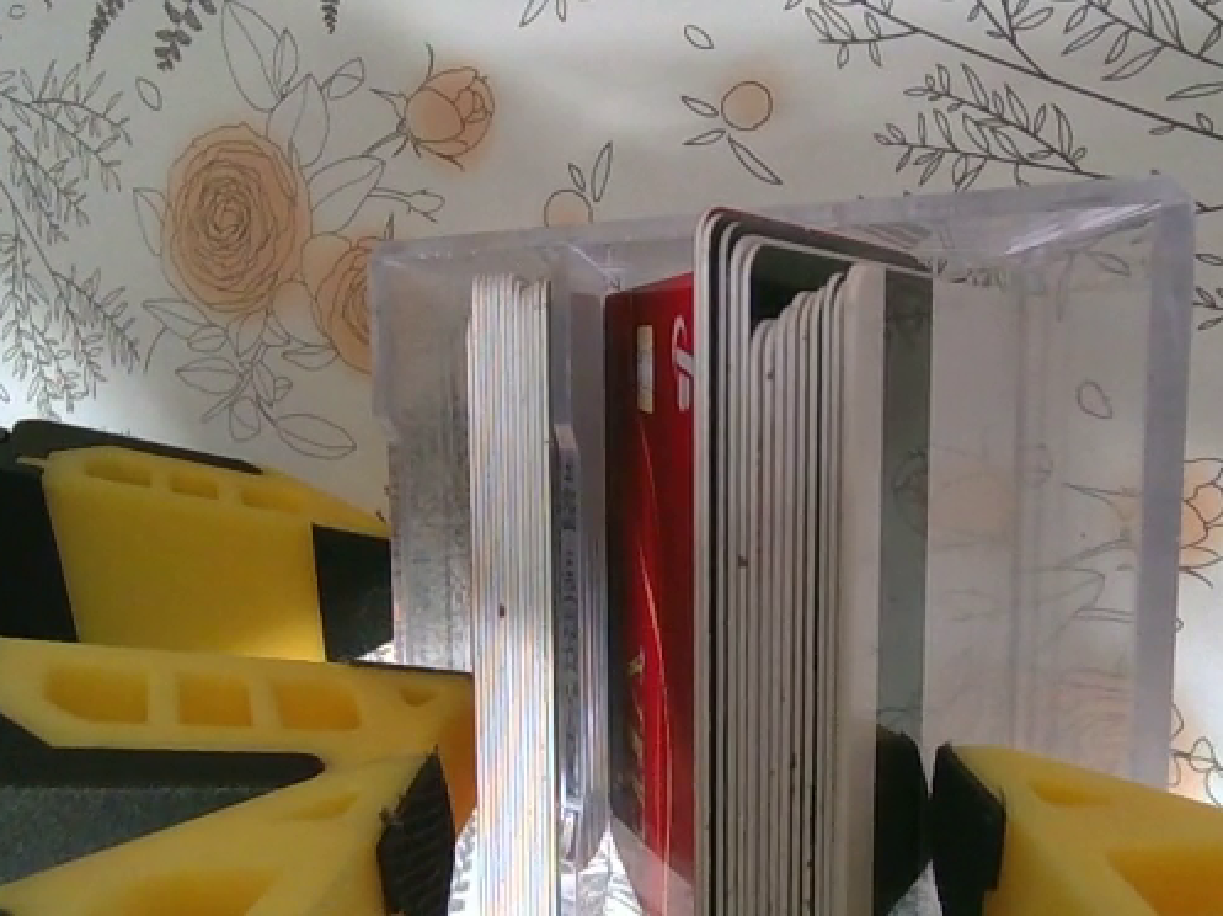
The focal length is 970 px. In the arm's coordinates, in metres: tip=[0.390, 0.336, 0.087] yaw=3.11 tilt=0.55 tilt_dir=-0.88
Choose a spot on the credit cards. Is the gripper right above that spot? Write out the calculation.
Credit cards: pixel (746, 577)
Spot straight below the gripper: (691, 794)
Offset right in the picture: about 0.008 m
Offset up in the picture: about 0.022 m
Picture right, in the arm's axes = (cos(yaw), sin(yaw)) = (cos(3.11), sin(3.11)) = (-1.000, 0.032)
Picture up, in the arm's axes = (-sin(yaw), cos(yaw)) = (-0.032, -1.000)
Move = offset right * picture right + offset up * picture up = 0.008 * (-1.000, 0.032) + 0.022 * (-0.032, -1.000) = (-0.009, -0.022) m
Goal = tip + move = (0.390, 0.336) + (-0.009, -0.022) = (0.381, 0.314) m
Distance to move = sqrt((-0.009)^2 + (-0.022)^2) = 0.024 m
Lined up (within 0.02 m)? 0.024 >= 0.02, so no
